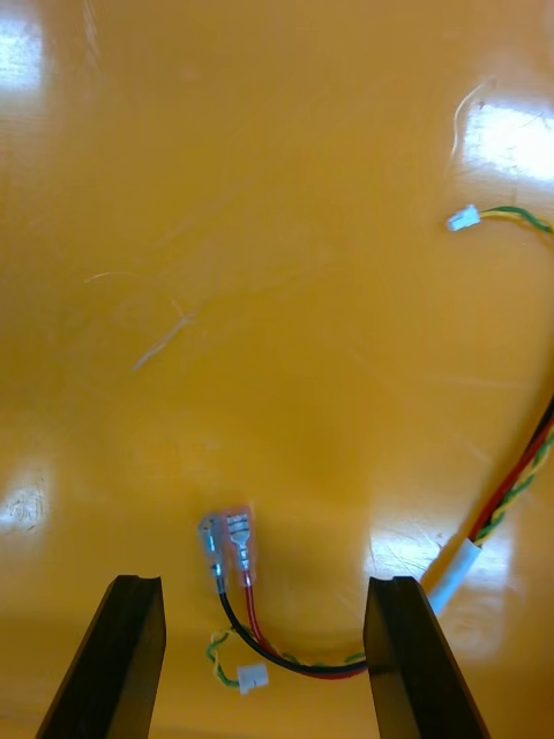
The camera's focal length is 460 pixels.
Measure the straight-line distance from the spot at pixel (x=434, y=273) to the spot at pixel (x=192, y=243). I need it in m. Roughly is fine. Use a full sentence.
The direct distance between the spot at pixel (x=434, y=273) and the spot at pixel (x=192, y=243) works out to 0.06 m.

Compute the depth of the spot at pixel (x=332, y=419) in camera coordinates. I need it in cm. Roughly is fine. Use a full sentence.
The range from the camera to the spot at pixel (x=332, y=419) is 12 cm.

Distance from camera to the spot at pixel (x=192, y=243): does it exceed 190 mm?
no

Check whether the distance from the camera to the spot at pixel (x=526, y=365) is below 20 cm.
yes

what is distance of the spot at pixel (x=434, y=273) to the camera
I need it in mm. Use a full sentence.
In camera coordinates, the spot at pixel (x=434, y=273) has a depth of 104 mm.

